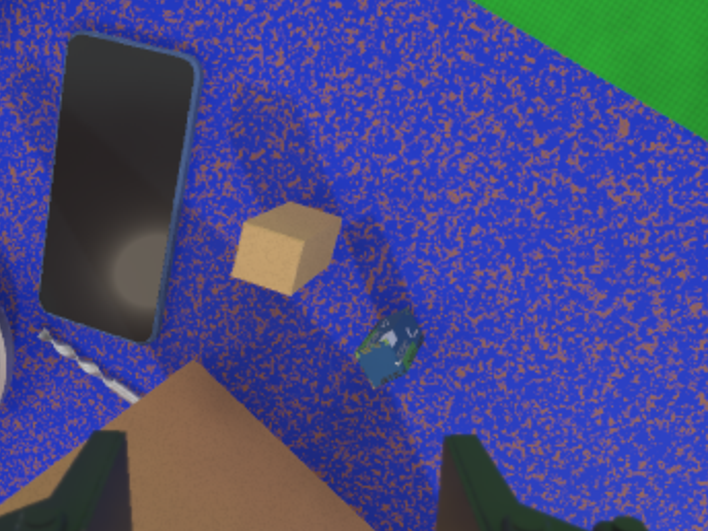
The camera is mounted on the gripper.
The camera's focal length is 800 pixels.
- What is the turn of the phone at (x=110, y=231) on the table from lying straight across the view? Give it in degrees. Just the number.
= 76
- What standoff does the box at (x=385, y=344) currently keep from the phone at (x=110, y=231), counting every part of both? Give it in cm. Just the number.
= 10.9
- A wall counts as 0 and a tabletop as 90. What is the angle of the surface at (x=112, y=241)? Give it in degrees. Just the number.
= 90
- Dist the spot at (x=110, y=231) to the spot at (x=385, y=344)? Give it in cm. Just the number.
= 16.1
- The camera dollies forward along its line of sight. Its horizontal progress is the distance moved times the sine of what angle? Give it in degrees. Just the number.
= 18
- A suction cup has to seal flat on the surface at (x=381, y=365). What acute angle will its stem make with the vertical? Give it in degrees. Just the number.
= 0
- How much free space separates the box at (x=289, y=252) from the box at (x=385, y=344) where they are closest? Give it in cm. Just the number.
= 3.5
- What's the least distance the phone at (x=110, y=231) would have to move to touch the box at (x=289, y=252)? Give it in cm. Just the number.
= 5.3
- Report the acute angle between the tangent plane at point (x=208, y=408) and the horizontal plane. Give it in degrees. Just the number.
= 90
